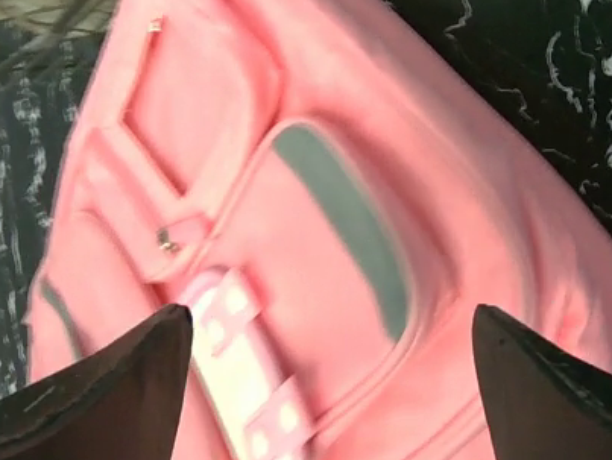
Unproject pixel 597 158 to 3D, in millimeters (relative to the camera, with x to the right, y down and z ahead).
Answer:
(137, -33, 269)

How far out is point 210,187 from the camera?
298 millimetres

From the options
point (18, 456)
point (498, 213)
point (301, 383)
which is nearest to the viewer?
point (18, 456)

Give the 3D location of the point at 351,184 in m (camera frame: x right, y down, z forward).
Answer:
(0.018, -0.018, 0.227)

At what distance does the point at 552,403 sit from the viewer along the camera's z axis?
0.305 feet

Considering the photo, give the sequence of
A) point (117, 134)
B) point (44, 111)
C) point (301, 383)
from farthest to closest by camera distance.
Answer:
point (44, 111) > point (117, 134) > point (301, 383)

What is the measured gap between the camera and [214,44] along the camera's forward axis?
0.277 metres

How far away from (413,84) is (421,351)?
100 millimetres

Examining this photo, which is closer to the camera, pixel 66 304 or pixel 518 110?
pixel 518 110

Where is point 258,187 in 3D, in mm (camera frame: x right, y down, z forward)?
(-21, -19, 269)

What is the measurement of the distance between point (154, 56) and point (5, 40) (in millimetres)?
466

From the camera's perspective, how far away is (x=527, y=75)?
28.5cm

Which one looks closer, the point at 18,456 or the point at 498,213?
the point at 18,456

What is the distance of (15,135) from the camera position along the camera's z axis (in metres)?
0.694

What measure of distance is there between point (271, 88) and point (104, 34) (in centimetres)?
34.1

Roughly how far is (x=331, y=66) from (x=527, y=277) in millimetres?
112

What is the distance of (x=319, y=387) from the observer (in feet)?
0.847

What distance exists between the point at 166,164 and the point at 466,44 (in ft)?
0.568

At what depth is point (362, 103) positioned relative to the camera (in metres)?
0.231

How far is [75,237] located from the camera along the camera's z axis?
39.3 cm

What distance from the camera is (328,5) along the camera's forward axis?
0.776ft

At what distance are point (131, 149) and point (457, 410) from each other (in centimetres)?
22.4

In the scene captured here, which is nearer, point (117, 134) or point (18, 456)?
point (18, 456)
